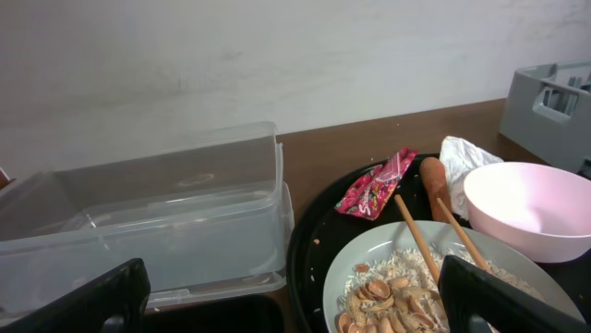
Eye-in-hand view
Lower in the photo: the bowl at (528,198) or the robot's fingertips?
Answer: The robot's fingertips
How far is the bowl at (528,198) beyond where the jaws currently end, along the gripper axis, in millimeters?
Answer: Roughly 216 millimeters
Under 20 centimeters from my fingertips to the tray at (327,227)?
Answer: No
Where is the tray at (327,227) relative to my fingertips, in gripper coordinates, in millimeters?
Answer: 38 millimeters to the right, 154 millimeters down, 225 millimeters forward
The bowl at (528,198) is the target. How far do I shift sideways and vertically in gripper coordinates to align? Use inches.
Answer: 10 inches to the right, 4 inches down
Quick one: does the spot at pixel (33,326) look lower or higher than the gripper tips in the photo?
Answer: Lower
